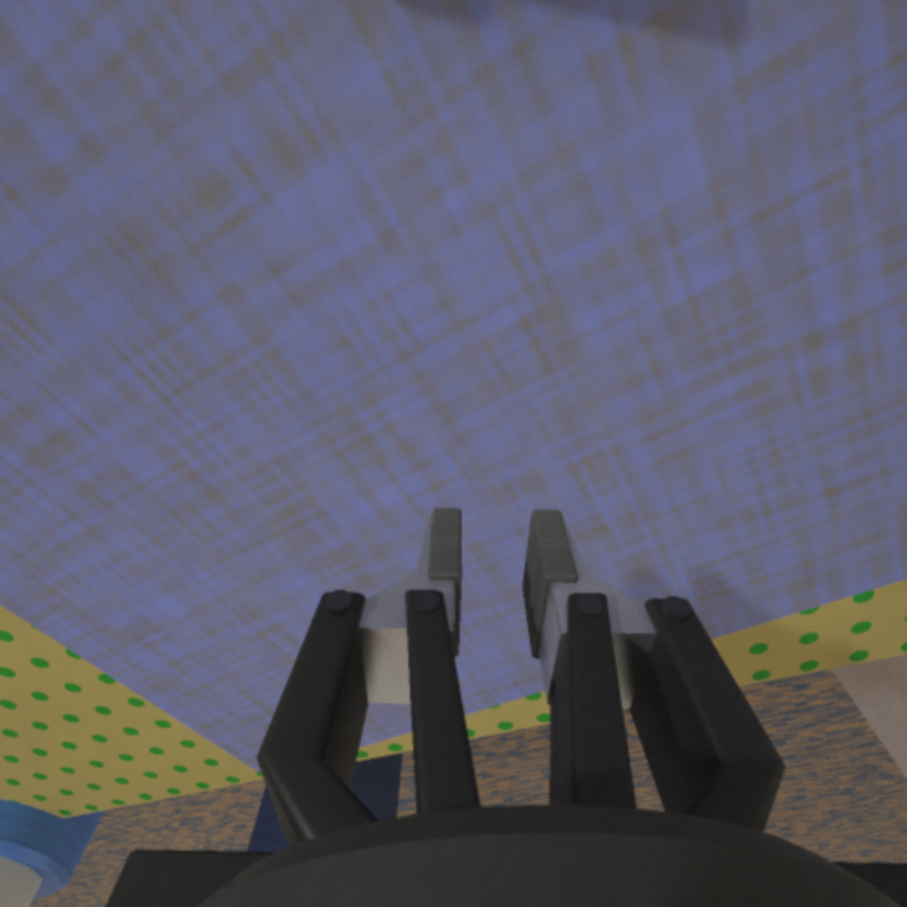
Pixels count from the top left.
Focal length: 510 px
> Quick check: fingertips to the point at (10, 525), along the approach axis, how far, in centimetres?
4.4 centimetres.
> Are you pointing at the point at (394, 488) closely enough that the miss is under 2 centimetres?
No.
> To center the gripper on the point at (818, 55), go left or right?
Right.
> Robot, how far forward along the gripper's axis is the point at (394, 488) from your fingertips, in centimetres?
4.3 centimetres.
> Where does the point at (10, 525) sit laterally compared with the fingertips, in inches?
6.4 inches left.
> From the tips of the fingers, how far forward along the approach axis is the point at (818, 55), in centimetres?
4.3 centimetres.
